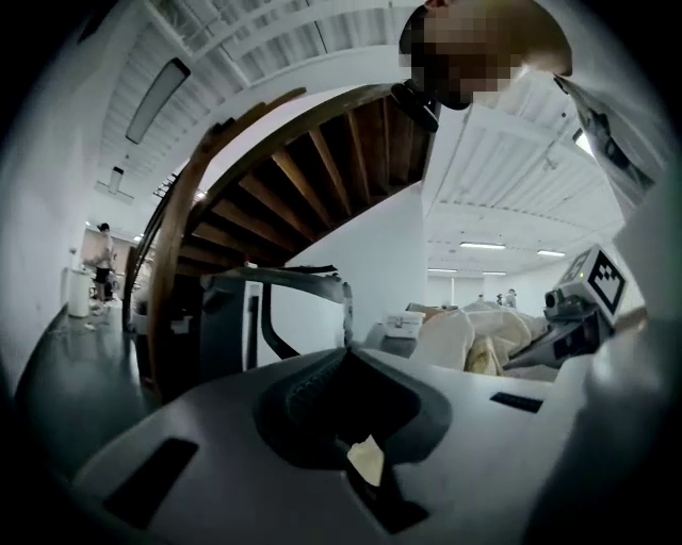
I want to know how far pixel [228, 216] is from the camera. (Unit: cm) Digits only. 101
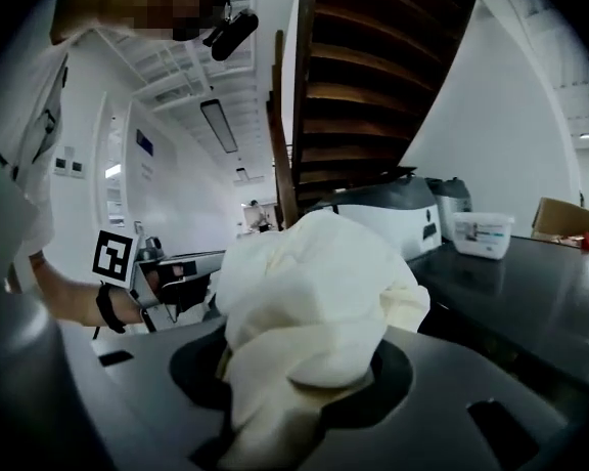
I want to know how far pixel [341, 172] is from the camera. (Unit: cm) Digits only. 160
